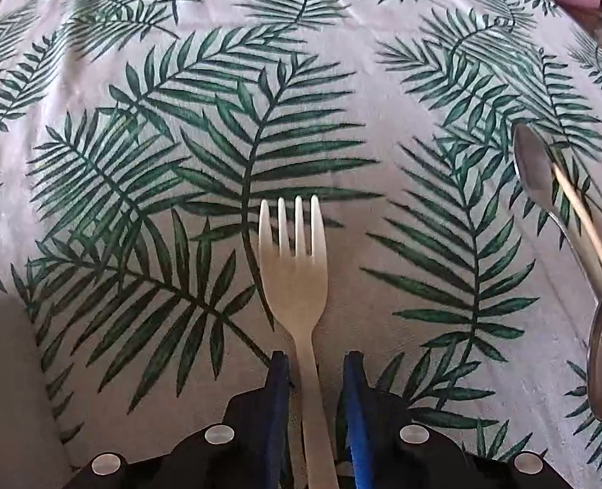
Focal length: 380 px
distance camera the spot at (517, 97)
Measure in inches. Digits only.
7.9

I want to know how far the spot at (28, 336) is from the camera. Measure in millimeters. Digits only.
121

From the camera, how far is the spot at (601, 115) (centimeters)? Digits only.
20.9

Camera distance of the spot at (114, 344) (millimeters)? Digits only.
128

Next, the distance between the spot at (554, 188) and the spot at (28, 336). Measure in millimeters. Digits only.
266

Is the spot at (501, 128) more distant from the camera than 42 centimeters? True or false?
false

